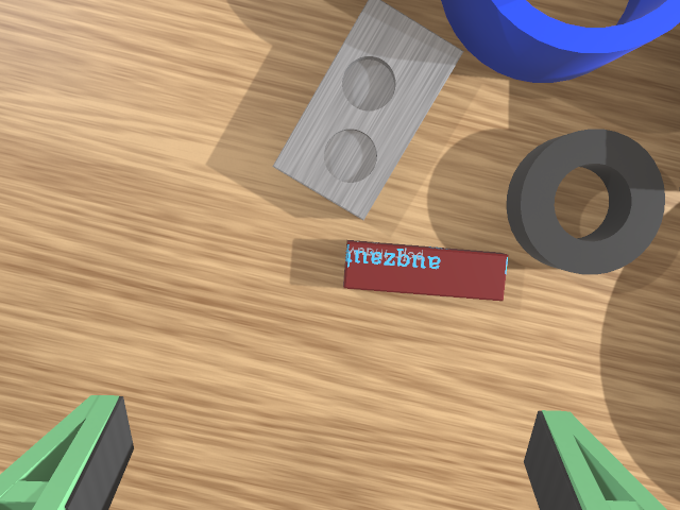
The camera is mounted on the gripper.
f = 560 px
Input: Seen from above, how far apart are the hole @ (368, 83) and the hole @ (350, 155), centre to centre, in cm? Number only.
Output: 3.0
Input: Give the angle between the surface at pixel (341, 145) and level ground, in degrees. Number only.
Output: 0
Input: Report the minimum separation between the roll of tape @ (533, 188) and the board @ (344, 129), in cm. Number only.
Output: 4.7
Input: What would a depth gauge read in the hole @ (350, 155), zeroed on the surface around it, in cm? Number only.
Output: 0.3
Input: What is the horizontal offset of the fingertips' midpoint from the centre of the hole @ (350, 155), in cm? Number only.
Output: 5.5
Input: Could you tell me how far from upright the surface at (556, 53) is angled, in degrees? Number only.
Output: 1
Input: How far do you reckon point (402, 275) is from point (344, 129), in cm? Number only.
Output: 6.6
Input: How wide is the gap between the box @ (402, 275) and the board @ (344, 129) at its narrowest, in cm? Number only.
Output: 0.9
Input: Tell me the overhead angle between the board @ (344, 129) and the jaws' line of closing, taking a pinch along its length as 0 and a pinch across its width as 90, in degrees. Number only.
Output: 62
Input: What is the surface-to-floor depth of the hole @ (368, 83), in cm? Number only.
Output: 0.5
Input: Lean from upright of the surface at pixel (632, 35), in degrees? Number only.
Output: 90
